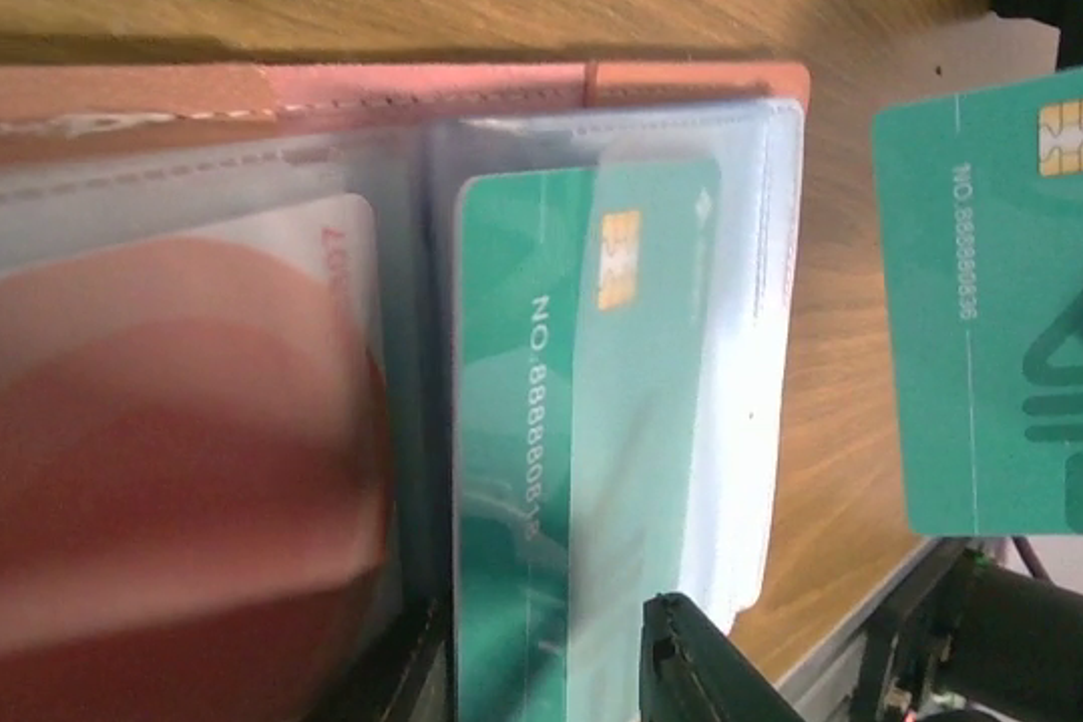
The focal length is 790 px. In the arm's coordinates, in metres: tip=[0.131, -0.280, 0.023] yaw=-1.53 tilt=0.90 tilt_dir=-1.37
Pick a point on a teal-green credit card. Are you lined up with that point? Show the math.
Teal-green credit card: at (1035, 200)
Where the gripper would land, going straight down: (540, 642)
Error right in the picture ≈ 0.086 m
Error up in the picture ≈ 0.047 m
Picture right, in the arm's axes = (cos(yaw), sin(yaw)) = (cos(-1.53), sin(-1.53)) = (0.041, -0.999)
Picture up, in the arm's axes = (-sin(yaw), cos(yaw)) = (0.999, 0.041)
Move = error right × picture right + error up × picture up = 0.086 × (0.041, -0.999) + 0.047 × (0.999, 0.041) = (0.050, -0.084) m
Goal = tip + move = (0.131, -0.280) + (0.050, -0.084) = (0.181, -0.364) m
Distance to move = √(0.050² + (-0.084)²) = 0.098 m
Lined up (within 0.02 m)? 0.098 ≥ 0.02, so no
